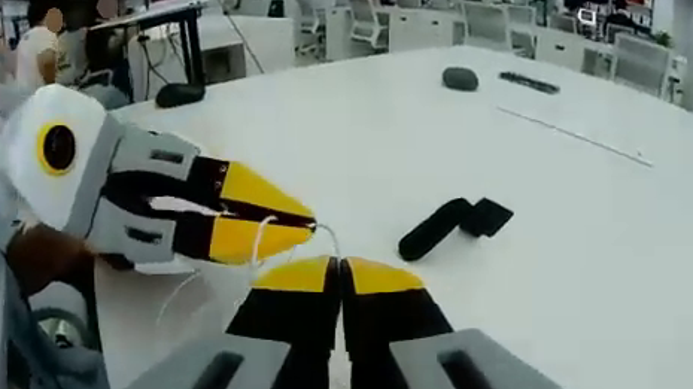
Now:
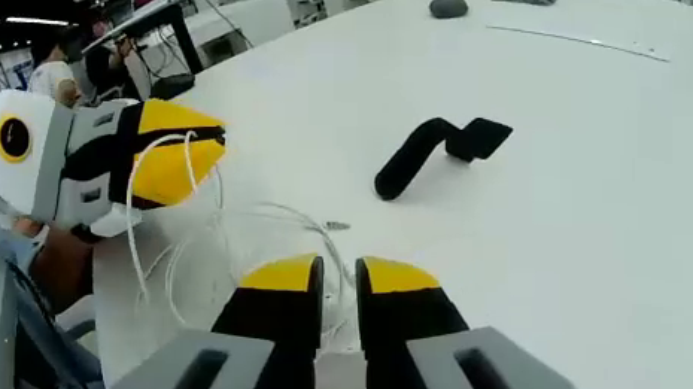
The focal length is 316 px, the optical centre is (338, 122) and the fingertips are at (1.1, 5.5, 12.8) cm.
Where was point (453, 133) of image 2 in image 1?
[469, 212]
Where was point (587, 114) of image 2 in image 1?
[578, 209]
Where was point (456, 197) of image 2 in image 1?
[466, 268]
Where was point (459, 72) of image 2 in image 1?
[469, 150]
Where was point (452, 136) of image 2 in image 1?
[468, 215]
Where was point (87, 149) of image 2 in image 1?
[138, 177]
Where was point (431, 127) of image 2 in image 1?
[454, 207]
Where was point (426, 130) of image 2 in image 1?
[450, 209]
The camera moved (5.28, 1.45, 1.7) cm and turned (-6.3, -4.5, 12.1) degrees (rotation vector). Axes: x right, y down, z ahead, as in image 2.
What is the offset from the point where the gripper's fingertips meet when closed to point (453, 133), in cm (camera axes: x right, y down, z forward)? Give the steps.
Match in image 1: (469, 212)
Lens distortion: too large to triangulate
Depth by eye ≈ 19.7 cm
Right of the camera ≈ 7.5 cm
Down from the camera ≈ 0.7 cm
From the fingertips = (right, down, depth) − fingertips = (7.5, 0.7, 19.7) − (1.1, 5.5, 12.8) = (6.4, -4.8, 6.9) cm
Between the fingers? no
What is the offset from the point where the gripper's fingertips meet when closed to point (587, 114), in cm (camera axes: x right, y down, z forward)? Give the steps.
Match in image 1: (578, 209)
Lens distortion: too large to triangulate
Depth by eye ≈ 21.0 cm
Right of the camera ≈ 21.5 cm
Down from the camera ≈ -0.7 cm
From the fingertips = (right, down, depth) − fingertips = (21.5, -0.7, 21.0) − (1.1, 5.5, 12.8) = (20.4, -6.2, 8.2) cm
Between the fingers? no
